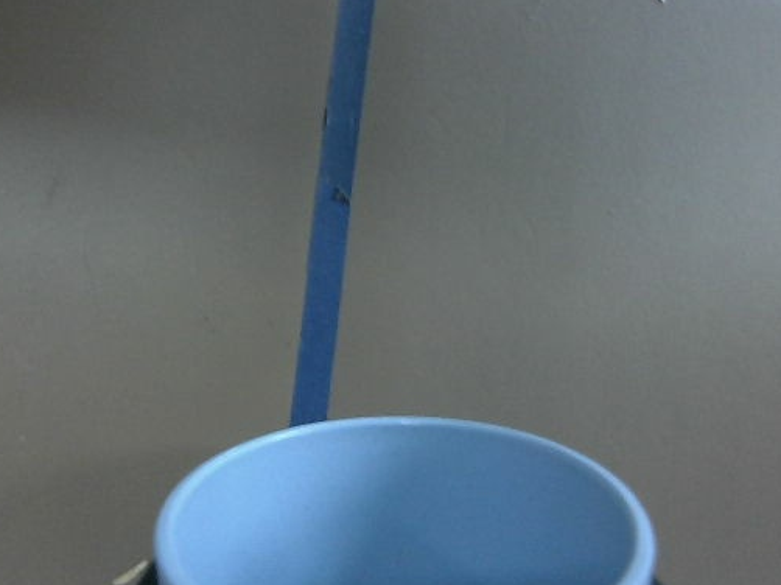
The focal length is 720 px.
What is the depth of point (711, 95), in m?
0.221
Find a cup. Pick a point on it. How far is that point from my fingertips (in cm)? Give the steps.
Where the fingertips would meet: pixel (383, 555), depth ≈ 16.0 cm
Cup: pixel (366, 540), depth ≈ 14.3 cm
Ahead = object depth − fingertip depth = 14.3 − 16.0 = -1.7 cm
Right of the fingertips ≈ -0.5 cm
Down from the fingertips ≈ -0.9 cm
Distance = √(ahead² + right² + down²) = √((-1.7)² + (-0.5)² + (-0.9)²) = 2.0 cm
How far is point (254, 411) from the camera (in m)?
0.193
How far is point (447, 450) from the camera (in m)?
0.145
